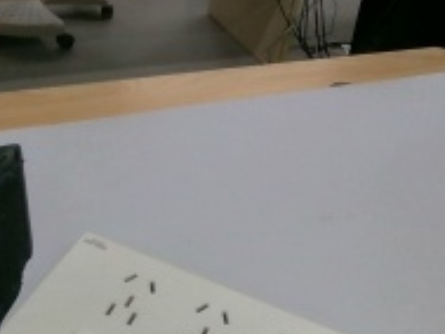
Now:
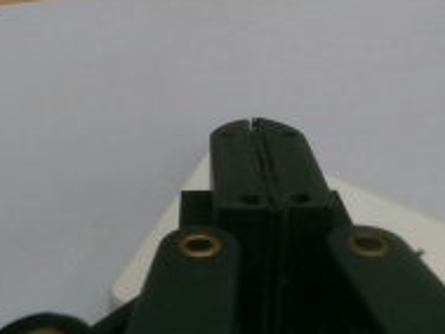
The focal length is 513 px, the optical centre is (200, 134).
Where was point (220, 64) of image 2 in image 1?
[100, 180]
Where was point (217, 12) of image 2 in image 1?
[104, 140]
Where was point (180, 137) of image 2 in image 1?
[63, 236]
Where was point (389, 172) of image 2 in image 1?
[211, 255]
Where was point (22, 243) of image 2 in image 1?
out of view
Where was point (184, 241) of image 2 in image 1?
on the gripper
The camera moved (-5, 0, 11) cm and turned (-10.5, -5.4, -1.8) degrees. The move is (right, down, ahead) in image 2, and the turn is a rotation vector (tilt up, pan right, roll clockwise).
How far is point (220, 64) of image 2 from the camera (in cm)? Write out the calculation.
Same point in image 1: (100, 180)
Lens distortion: small
Without the rotation = (100, 180) rotated by (10.5, 5.4, 1.8) degrees = (150, 83)
Parallax in x = 150 - 220 = -70 px
Pixels from centre = 150 - 200 = -50 px
Depth = (focal length * move right - pixels from centre * move ahead) / parallax = (513 * (-5) - (-50) * 11) / (-70) = (-2565 - (-550)) / (-70) = -2015 / (-70) = 28.8 cm
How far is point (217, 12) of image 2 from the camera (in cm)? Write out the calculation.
Same point in image 1: (104, 140)
Lens distortion: small
Without the rotation = (104, 140) rotated by (10.5, 5.4, 1.8) degrees = (154, 43)
Parallax in x = 154 - 217 = -63 px
Pixels from centre = 154 - 200 = -46 px
Depth = (focal length * move right - pixels from centre * move ahead) / parallax = (513 * (-5) - (-46) * 11) / (-63) = (-2565 - (-506)) / (-63) = -2059 / (-63) = 32.7 cm
